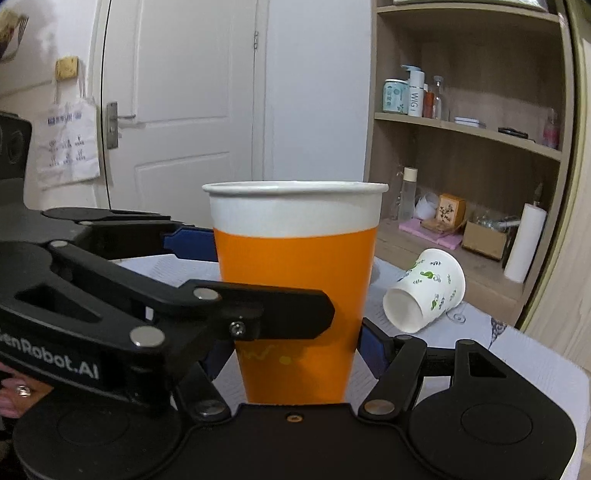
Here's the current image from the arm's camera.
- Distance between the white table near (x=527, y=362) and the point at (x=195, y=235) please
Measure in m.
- ~0.339 meters
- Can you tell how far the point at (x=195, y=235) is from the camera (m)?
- ~0.150 meters
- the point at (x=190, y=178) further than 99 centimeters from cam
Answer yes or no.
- yes
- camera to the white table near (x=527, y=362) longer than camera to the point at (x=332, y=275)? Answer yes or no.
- yes
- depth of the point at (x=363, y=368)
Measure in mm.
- ~225 millimeters
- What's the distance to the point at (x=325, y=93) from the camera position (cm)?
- ~114.8 centimeters
